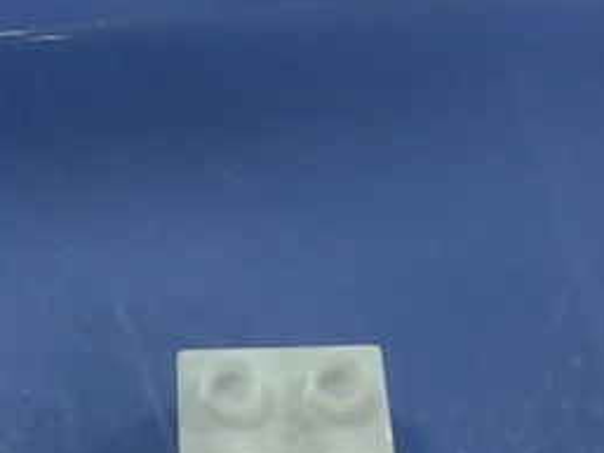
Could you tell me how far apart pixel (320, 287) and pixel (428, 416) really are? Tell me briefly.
Straight line: 3.1 cm.
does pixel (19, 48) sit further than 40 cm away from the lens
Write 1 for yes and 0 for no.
0
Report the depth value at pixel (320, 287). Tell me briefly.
Depth: 19.9 cm.
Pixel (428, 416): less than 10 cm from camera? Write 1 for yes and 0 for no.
0
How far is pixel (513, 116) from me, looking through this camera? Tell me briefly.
Close to 22.6 cm.
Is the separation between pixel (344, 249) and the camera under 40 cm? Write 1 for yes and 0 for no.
1
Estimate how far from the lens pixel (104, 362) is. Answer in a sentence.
It's roughly 18.7 cm from the lens.
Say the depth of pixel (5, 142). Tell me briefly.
About 21.1 cm from the camera.
